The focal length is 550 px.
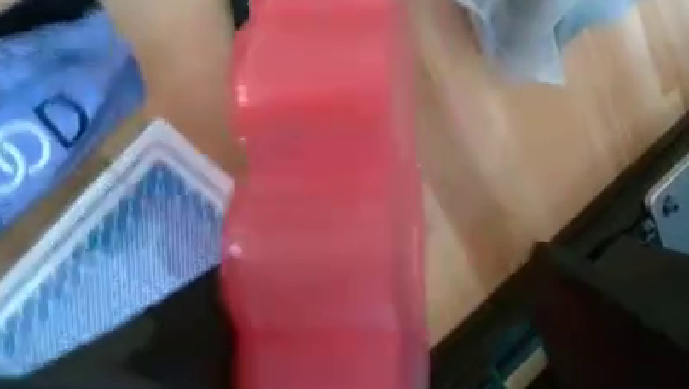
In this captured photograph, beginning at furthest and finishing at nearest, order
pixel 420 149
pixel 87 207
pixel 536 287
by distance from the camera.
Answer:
pixel 420 149
pixel 87 207
pixel 536 287

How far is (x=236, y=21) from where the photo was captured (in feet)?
0.540

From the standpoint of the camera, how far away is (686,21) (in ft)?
0.847

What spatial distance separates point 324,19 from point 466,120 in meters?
0.147

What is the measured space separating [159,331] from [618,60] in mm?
240

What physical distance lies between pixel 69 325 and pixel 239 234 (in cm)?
10.2

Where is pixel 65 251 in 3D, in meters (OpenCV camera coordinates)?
(-0.072, 0.015, 0.145)

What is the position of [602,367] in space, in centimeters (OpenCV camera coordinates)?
(3.8, 2.6, 8.1)

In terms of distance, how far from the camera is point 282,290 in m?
0.070

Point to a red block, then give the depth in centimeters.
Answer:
[324,191], 6.9 centimeters

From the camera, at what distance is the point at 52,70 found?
131mm

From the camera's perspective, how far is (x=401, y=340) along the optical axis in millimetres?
71

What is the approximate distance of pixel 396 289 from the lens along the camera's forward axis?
0.226 feet

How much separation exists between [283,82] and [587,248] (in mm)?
175

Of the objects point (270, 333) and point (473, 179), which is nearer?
point (270, 333)

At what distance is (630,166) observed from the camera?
0.843ft

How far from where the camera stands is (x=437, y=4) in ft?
0.644

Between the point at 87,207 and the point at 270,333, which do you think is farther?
the point at 87,207
